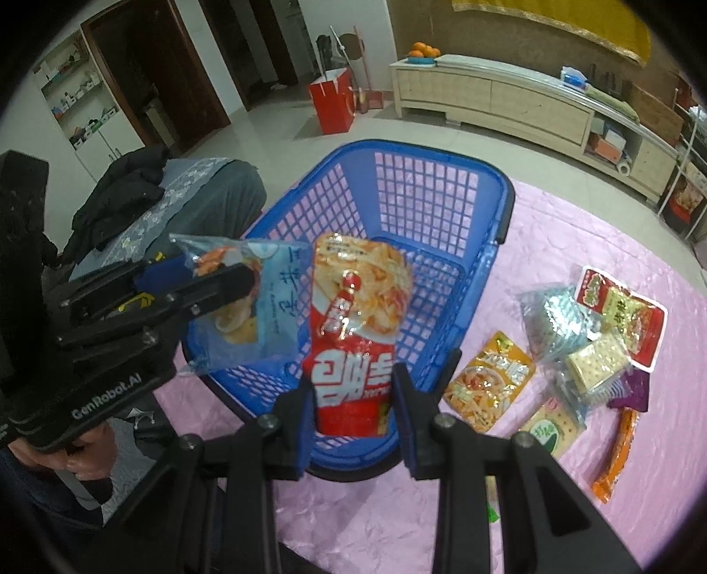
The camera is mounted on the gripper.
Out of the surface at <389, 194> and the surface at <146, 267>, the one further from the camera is the surface at <389, 194>.
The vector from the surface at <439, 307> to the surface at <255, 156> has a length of 164 cm.
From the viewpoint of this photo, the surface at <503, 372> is 21 cm away.
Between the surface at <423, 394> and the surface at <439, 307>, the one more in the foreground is the surface at <423, 394>.
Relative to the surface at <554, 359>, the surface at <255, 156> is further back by 123 cm.
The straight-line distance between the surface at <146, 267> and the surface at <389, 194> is 24 cm.
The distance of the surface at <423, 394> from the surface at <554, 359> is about 20 cm.
